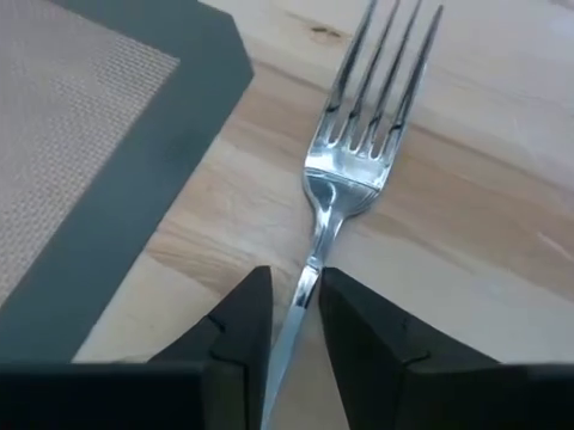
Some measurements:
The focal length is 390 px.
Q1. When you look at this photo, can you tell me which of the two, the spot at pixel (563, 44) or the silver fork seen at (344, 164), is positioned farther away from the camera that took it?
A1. The spot at pixel (563, 44) is the farther one.

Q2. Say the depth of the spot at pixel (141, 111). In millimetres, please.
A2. It's roughly 107 millimetres from the lens.

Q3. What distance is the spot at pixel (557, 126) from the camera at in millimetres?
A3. Approximately 113 millimetres.

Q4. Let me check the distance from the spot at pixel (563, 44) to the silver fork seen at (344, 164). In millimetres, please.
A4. They're about 82 millimetres apart.

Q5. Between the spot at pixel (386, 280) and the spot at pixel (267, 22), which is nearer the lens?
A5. The spot at pixel (386, 280) is in front.

